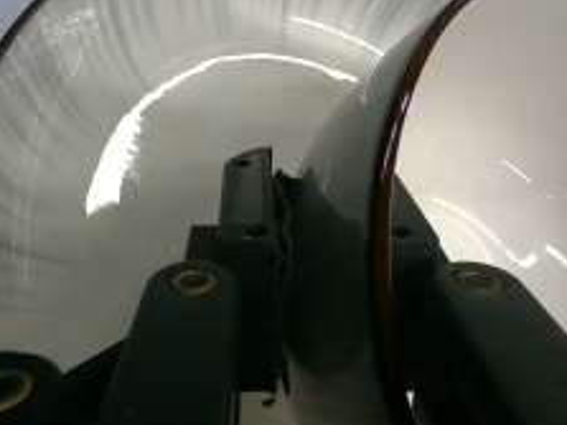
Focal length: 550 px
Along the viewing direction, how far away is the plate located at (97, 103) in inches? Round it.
5 inches.

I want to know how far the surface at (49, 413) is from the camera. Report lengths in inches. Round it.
2 inches.

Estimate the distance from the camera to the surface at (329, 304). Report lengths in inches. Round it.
3 inches.

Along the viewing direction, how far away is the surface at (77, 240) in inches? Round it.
4 inches.

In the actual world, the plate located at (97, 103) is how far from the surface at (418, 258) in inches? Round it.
3 inches.

